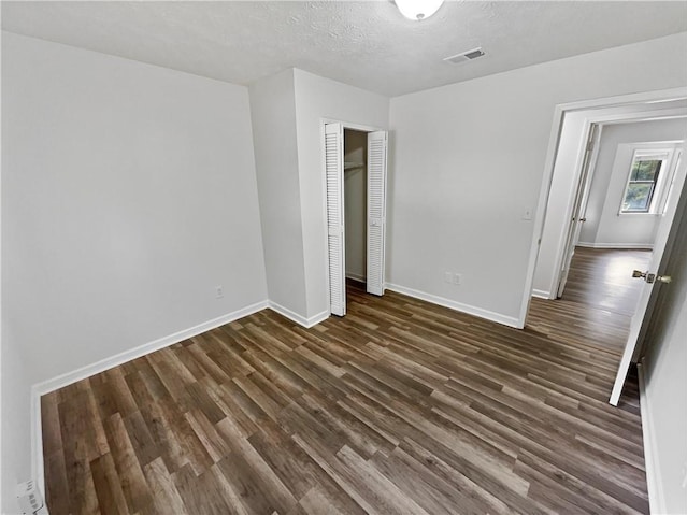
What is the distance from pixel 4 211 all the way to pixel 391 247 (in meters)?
3.49

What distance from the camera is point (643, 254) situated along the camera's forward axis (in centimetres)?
575

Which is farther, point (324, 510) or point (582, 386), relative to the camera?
point (582, 386)

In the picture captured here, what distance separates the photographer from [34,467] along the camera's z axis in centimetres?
153

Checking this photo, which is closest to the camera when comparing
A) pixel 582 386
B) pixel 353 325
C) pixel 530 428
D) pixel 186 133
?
pixel 530 428

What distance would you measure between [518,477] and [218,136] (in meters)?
3.41

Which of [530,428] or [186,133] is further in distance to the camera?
[186,133]

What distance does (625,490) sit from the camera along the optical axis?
1.42 m

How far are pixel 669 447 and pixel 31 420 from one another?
3.56 metres

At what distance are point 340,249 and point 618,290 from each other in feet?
13.1

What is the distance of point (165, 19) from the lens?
163 centimetres

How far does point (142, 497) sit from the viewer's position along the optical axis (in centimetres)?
143

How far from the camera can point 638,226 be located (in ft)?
20.1

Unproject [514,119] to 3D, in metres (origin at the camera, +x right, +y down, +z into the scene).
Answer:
(1.57, -1.27, 2.58)

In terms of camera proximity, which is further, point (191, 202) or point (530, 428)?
point (191, 202)

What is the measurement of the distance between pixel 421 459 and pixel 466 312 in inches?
78.4

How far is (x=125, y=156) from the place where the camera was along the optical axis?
2245 millimetres

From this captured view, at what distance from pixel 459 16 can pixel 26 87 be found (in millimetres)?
2743

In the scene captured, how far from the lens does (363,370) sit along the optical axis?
7.70ft

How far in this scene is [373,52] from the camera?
208cm

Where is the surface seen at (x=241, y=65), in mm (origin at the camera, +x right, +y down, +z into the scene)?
(-833, -1569, 2291)

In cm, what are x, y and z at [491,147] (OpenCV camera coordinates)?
(146, -108, 275)

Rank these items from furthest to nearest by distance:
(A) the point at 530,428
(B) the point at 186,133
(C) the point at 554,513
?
(B) the point at 186,133 → (A) the point at 530,428 → (C) the point at 554,513
